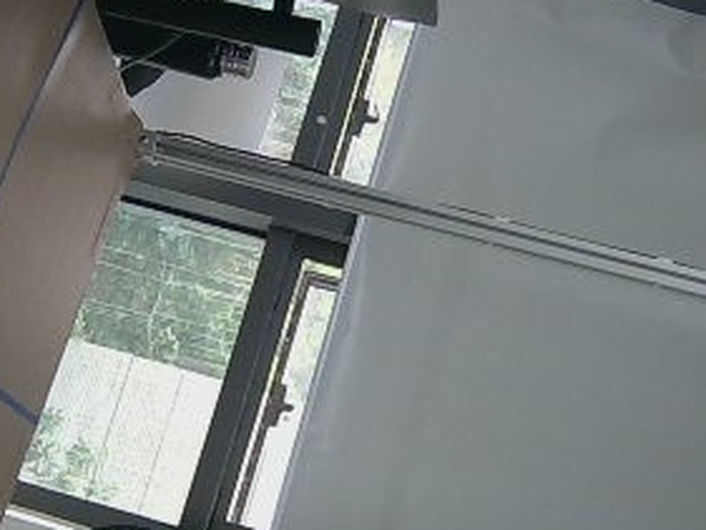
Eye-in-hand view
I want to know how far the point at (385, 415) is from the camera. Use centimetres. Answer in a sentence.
In this image, the depth of the point at (385, 415) is roughly 266.5 cm.

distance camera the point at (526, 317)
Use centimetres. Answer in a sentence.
From the viewpoint of this photo, the point at (526, 317) is 274.3 cm away.

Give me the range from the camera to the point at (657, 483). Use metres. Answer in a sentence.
The point at (657, 483) appears at a camera distance of 2.655 m.

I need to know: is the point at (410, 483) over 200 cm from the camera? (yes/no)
yes

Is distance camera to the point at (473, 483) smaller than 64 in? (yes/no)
no

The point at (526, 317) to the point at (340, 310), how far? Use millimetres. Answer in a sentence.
Going straight from the point at (526, 317) to the point at (340, 310) covers 433 mm.

